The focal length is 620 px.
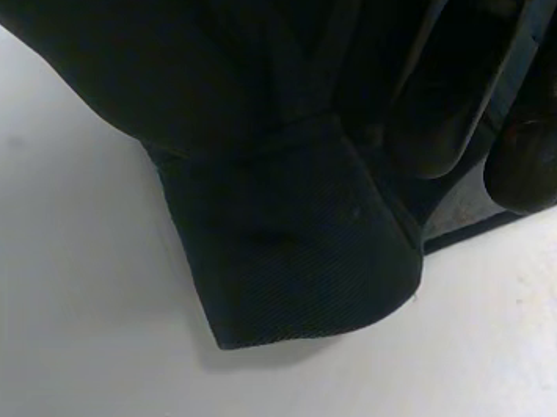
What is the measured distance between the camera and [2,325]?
0.407ft

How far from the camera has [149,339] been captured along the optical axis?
0.132m

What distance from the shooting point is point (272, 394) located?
0.135 m

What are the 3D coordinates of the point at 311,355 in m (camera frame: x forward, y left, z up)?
(0.141, -0.008, -0.033)

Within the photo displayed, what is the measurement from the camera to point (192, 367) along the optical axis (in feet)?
0.434

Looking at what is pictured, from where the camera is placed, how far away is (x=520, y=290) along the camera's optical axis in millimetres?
170

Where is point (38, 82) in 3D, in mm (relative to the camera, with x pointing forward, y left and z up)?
(140, 52, 28)

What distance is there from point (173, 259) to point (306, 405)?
0.044 metres

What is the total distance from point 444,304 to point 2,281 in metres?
0.103

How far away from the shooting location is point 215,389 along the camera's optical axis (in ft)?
0.434

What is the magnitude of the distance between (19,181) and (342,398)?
8.4 centimetres

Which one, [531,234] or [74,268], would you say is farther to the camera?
[531,234]

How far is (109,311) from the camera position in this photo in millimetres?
131

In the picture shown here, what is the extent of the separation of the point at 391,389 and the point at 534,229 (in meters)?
0.072

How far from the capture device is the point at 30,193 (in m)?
0.133

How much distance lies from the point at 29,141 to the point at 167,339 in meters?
0.051

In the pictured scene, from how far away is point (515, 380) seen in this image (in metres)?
0.159

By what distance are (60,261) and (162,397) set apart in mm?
35

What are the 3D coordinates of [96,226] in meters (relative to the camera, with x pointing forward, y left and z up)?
(0.135, 0.038, -0.004)
